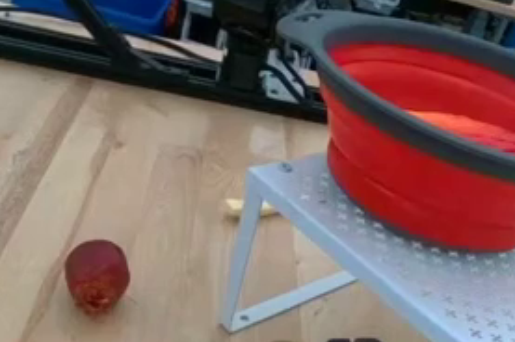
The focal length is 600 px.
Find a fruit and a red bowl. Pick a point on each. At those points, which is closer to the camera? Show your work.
Fruit: at (97, 266), depth ≈ 41.5 cm
Red bowl: at (458, 192), depth ≈ 29.9 cm
Compare the depths: 29.9 < 41.5
Closer: red bowl
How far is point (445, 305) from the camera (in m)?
0.309
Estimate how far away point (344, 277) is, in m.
0.534
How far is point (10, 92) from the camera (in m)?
0.652
